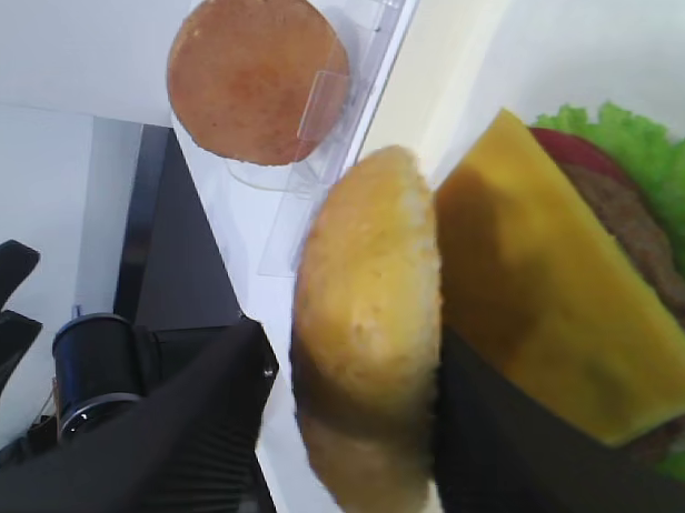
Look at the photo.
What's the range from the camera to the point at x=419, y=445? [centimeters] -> 10.7 centimeters
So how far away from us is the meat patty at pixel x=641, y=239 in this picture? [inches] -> 4.8 inches
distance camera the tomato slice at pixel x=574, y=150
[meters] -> 0.142 meters
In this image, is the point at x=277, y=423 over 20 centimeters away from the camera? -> yes
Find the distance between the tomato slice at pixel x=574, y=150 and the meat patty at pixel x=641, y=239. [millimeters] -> 32 millimeters
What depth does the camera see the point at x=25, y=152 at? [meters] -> 1.226 meters
